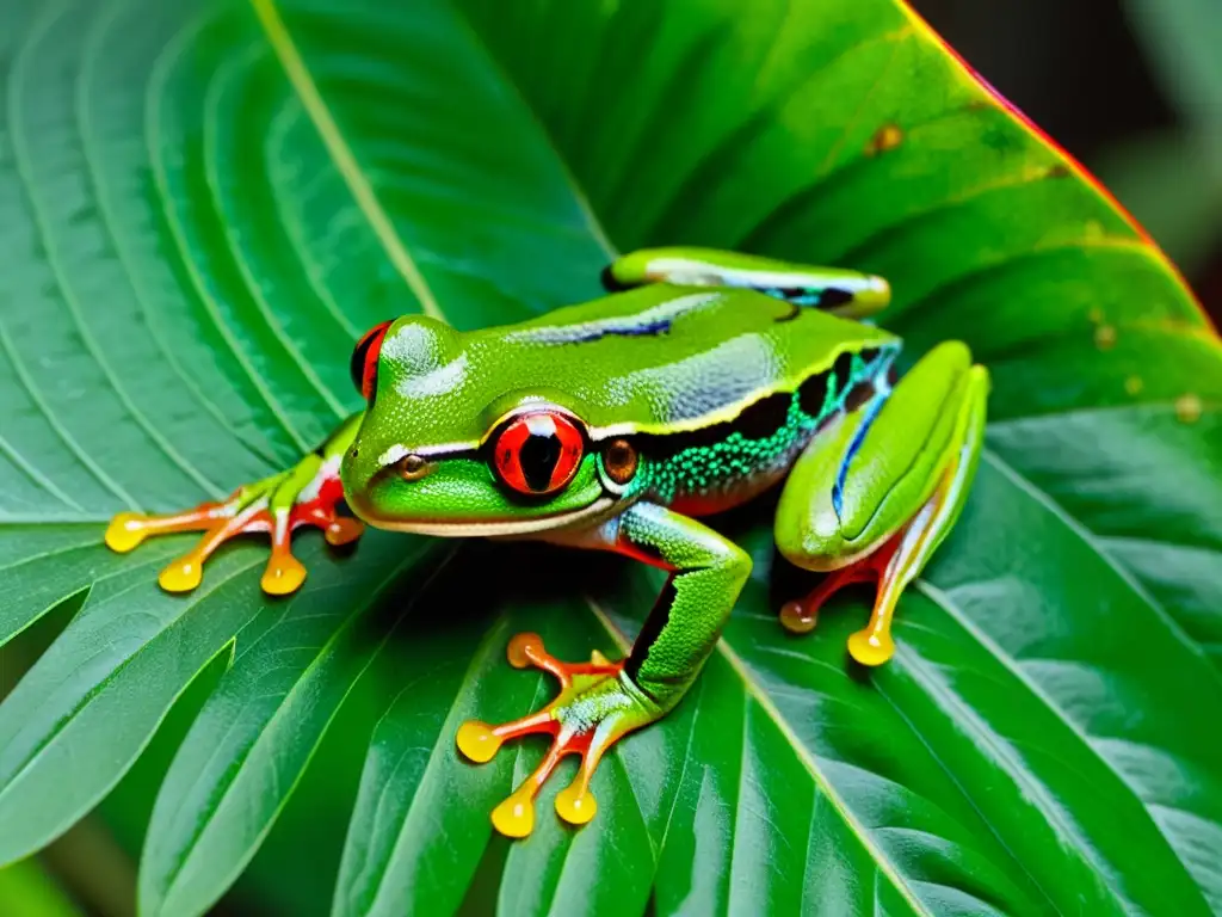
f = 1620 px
line length the red-eyed tree frog near (x=639, y=468) to the point at (x=25, y=339) (cm) = 5
line length the point at (x=96, y=651) to the point at (x=418, y=220) (cm) = 5
measured depth of the red-eyed tree frog near (x=639, y=468) (cm) = 12
lens-to-point at (x=582, y=257) distance (cm) = 15
the point at (x=96, y=651) depth (from camera) (cm) = 11
